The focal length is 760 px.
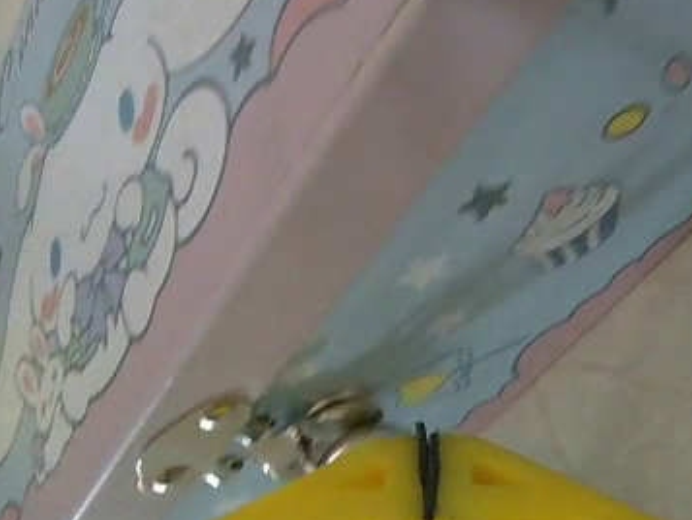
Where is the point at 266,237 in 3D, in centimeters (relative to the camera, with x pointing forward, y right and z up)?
(8.5, -0.9, 0.3)

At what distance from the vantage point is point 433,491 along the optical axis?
0.253 feet

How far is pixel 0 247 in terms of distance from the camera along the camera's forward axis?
17.1cm

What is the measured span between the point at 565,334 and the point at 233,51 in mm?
76

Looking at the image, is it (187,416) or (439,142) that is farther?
(187,416)

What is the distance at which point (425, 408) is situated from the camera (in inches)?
5.31

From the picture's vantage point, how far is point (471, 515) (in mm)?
73

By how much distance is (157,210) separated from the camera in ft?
0.348

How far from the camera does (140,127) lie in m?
0.114

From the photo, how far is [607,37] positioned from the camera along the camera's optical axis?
78mm

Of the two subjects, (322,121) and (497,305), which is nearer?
(322,121)

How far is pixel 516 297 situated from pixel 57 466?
3.00 inches

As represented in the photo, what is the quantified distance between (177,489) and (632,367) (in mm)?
75

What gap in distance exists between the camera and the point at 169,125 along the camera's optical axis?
0.106m

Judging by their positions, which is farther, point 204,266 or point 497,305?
point 497,305

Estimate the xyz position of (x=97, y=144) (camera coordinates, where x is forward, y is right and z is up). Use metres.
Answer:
(0.129, -0.041, 0.019)
